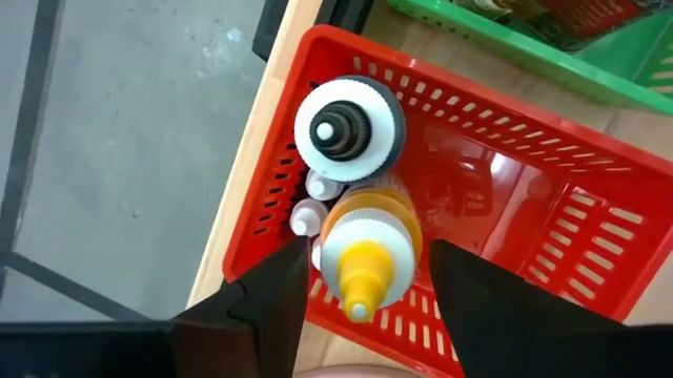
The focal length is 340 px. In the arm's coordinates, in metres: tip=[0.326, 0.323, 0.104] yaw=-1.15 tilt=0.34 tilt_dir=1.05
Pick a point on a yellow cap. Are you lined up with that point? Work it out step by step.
Yellow cap: at (367, 253)
Spot straight below the gripper: (370, 251)
Offset right in the picture ≈ 0.001 m
Offset up in the picture ≈ 0.005 m
Picture right, in the arm's axes = (cos(yaw), sin(yaw)) = (cos(-1.15), sin(-1.15)) = (0.408, -0.913)
Picture up, in the arm's axes = (-sin(yaw), cos(yaw)) = (0.913, 0.408)
Move = offset right × picture right + offset up × picture up = 0.001 × (0.408, -0.913) + 0.005 × (0.913, 0.408) = (0.005, 0.001) m
New position = tip + move = (0.326, 0.323) + (0.005, 0.001) = (0.331, 0.324) m
Length of the move = √(0.005² + 0.001²) = 0.005 m
Lined up (within 0.02 m)? 0.005 < 0.02, so yes
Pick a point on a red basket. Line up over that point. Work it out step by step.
Red basket: at (548, 220)
Spot straight below the gripper: (370, 251)
Offset right in the picture ≈ 0.083 m
Offset up in the picture ≈ -0.001 m
Picture right, in the arm's axes = (cos(yaw), sin(yaw)) = (cos(-1.15), sin(-1.15)) = (0.408, -0.913)
Picture up, in the arm's axes = (-sin(yaw), cos(yaw)) = (0.913, 0.408)
Move = offset right × picture right + offset up × picture up = 0.083 × (0.408, -0.913) + (-0.001) × (0.913, 0.408) = (0.033, -0.076) m
New position = tip + move = (0.326, 0.323) + (0.033, -0.076) = (0.359, 0.247) m
Length of the move = √(0.033² + (-0.076)²) = 0.083 m
Lined up before moving (within 0.02 m)? 0.083 ≥ 0.02, so no
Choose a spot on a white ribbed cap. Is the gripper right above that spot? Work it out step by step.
White ribbed cap: at (384, 126)
Spot straight below the gripper: (370, 251)
Offset right in the picture ≈ 0.005 m
Offset up in the picture ≈ 0.038 m
Picture right, in the arm's axes = (cos(yaw), sin(yaw)) = (cos(-1.15), sin(-1.15)) = (0.408, -0.913)
Picture up, in the arm's axes = (-sin(yaw), cos(yaw)) = (0.913, 0.408)
Move = offset right × picture right + offset up × picture up = 0.005 × (0.408, -0.913) + 0.038 × (0.913, 0.408) = (0.037, 0.011) m
New position = tip + move = (0.326, 0.323) + (0.037, 0.011) = (0.363, 0.334) m
Length of the move = √(0.037² + 0.011²) = 0.039 m
Lined up (within 0.02 m)? 0.039 ≥ 0.02, so no
